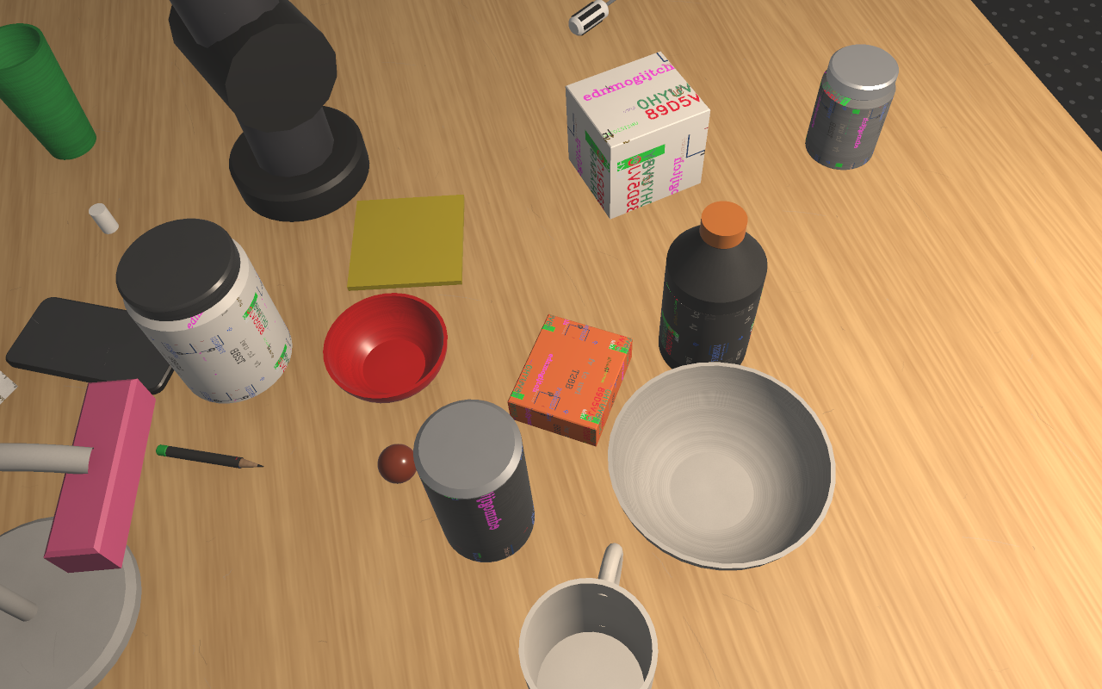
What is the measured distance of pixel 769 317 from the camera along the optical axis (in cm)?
70.2

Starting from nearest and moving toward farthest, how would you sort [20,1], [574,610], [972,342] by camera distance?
[574,610], [972,342], [20,1]

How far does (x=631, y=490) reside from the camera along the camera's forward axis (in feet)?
1.973

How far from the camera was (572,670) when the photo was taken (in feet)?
1.833

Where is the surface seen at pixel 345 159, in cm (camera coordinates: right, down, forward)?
(-18.4, -16.5, 77.4)

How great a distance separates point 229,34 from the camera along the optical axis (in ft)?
2.094

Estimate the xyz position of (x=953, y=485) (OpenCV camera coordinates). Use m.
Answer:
(0.287, 0.100, 0.617)

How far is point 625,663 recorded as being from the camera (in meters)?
0.559

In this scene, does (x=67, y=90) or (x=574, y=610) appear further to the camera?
(x=67, y=90)

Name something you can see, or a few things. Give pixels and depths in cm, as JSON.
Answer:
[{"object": "tile", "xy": [407, 243], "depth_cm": 75.6}, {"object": "mug", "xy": [589, 635], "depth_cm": 57.0}]

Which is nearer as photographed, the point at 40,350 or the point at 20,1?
the point at 40,350

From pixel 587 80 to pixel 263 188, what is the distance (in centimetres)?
29.7

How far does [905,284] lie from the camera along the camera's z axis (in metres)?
0.713

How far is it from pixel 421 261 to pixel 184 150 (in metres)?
0.288

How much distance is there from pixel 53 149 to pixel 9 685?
0.504 meters

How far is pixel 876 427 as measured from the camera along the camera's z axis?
2.115 ft

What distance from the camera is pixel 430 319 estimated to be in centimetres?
68.6

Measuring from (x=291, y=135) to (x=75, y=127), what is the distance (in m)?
0.251
